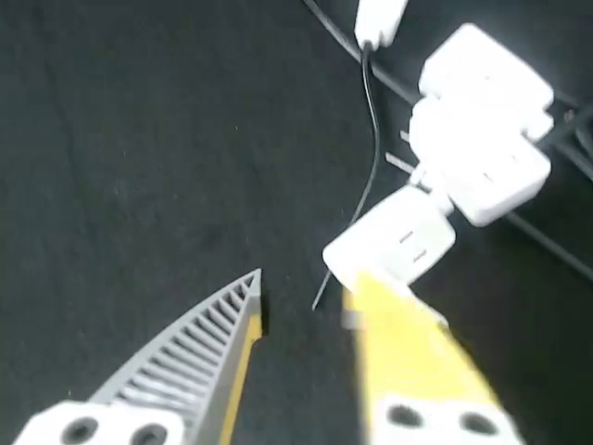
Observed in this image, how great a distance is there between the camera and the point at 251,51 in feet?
0.731

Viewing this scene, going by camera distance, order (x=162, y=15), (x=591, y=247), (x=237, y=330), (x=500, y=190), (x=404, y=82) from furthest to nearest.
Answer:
(x=162, y=15)
(x=404, y=82)
(x=591, y=247)
(x=500, y=190)
(x=237, y=330)

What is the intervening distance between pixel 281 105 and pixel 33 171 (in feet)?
0.464

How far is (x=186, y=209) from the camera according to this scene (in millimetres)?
212

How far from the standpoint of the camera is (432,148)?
0.545 ft

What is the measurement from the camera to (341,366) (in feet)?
0.612

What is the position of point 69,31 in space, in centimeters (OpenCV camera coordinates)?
(-12.6, -10.8, 24.7)

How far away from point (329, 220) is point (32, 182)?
0.539ft

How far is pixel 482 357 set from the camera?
178 mm

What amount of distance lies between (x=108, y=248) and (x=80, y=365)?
58mm

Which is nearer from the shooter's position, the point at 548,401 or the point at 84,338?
the point at 548,401

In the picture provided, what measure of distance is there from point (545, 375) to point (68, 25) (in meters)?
0.303

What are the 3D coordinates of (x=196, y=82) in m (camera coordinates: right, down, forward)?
(-0.048, -0.071, 0.225)

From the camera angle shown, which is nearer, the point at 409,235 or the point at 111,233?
the point at 409,235

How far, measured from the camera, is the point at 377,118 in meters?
0.204

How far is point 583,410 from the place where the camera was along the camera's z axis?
0.168m

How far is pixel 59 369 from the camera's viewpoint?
8.27 inches

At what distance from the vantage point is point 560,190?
0.184 metres

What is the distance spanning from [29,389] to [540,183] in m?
0.250

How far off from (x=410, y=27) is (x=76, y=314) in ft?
0.723

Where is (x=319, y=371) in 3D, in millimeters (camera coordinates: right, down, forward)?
(15, 69, 188)

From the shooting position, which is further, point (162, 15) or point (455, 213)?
point (162, 15)

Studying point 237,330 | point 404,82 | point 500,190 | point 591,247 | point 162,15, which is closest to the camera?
point 237,330
